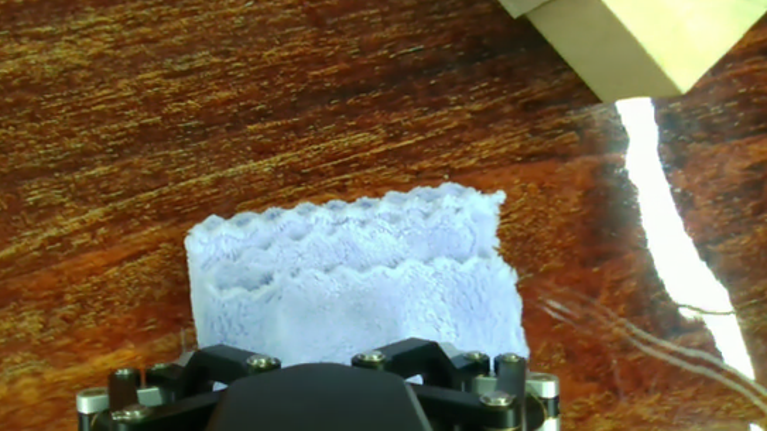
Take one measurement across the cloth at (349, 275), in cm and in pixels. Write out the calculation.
True size ≈ 14.4 cm
Edge pixels: (191, 282), (511, 268)
Size in pixels = √((511 − 191)² + (282 − 268)²) = 320 px
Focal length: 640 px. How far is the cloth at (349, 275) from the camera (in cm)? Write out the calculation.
Distance from the camera = focal length × true size ÷ size in pixels = 640 × 14.4 ÷ 320 = 28.8 cm
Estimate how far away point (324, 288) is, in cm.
27.6
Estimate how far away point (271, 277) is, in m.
0.272
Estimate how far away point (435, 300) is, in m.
0.280
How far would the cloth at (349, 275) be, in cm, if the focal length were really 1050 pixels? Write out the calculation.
Distance from the camera = focal length × true size ÷ size in pixels = 1050 × 14.4 ÷ 320 = 47.2 cm
